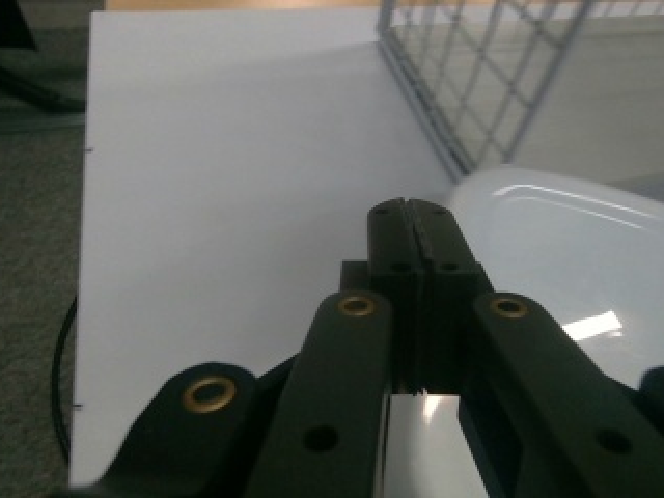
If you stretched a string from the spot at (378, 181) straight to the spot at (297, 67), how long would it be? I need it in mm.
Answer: 101 millimeters
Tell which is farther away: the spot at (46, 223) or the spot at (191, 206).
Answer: the spot at (46, 223)
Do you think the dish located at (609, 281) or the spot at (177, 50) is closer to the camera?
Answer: the dish located at (609, 281)
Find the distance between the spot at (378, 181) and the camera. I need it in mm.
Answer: 225 millimeters
